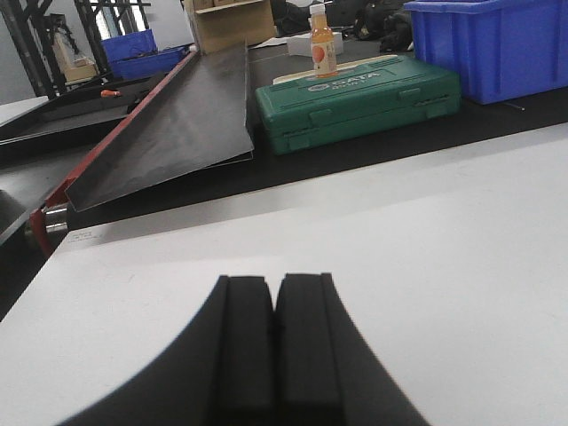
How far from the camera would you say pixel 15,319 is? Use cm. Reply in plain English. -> From the lens, pixel 15,319 is about 54.2 cm away.
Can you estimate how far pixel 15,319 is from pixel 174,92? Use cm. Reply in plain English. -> The direct distance between pixel 174,92 and pixel 15,319 works out to 107.7 cm.
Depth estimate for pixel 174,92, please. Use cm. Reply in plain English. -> The range from the camera to pixel 174,92 is 149.7 cm.
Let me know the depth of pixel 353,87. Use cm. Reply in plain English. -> From the viewpoint of this photo, pixel 353,87 is 79.8 cm away.
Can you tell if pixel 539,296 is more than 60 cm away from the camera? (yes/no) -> no
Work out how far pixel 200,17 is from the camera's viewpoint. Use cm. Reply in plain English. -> The distance from the camera to pixel 200,17 is 249.2 cm.
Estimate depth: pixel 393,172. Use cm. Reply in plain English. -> The distance from the camera to pixel 393,172 is 69.9 cm.
